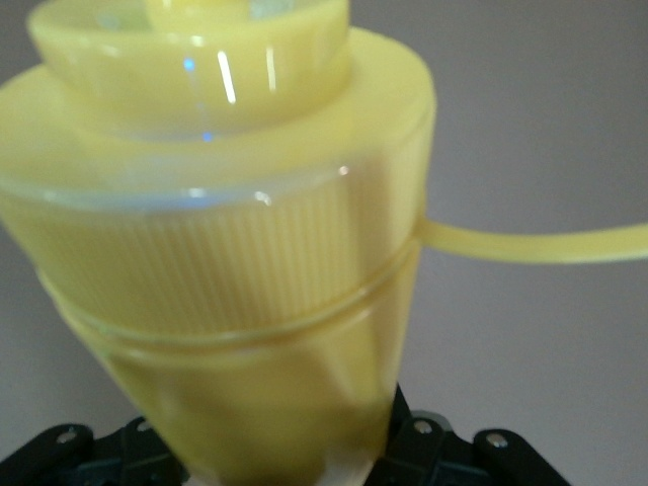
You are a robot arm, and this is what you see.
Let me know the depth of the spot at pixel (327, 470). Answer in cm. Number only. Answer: 8.4
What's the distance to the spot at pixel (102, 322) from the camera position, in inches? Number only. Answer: 2.7
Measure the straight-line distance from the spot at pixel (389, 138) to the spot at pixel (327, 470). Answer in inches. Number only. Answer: 7.1
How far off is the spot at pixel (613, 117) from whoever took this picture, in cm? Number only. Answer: 33.5
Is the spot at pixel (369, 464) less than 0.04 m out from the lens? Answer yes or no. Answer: no
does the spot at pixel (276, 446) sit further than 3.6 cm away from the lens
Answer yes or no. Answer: yes
